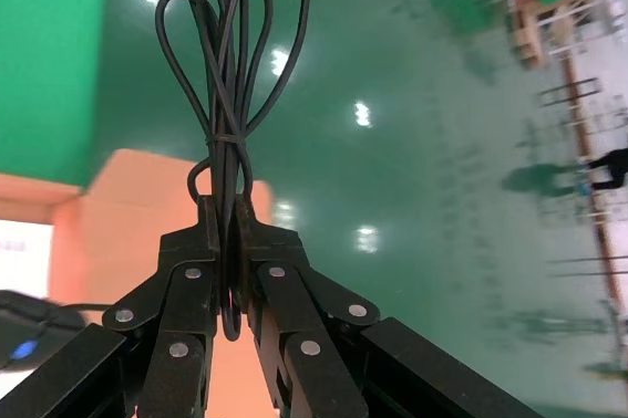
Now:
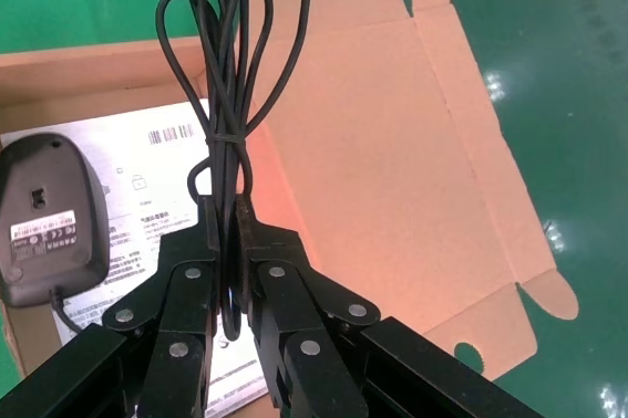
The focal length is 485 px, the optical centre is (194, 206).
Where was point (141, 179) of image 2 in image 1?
out of view
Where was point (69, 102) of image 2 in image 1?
out of view
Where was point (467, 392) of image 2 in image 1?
on the gripper
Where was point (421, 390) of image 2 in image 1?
on the gripper
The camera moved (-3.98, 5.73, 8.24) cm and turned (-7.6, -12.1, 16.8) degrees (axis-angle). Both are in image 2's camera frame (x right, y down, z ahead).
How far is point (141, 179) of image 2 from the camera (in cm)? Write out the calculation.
In image 1: out of view, so can't triangulate
Estimated depth ≈ 32.3 cm
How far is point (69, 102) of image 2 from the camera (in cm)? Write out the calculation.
In image 1: out of view, so can't triangulate
Estimated depth ≈ 30.7 cm
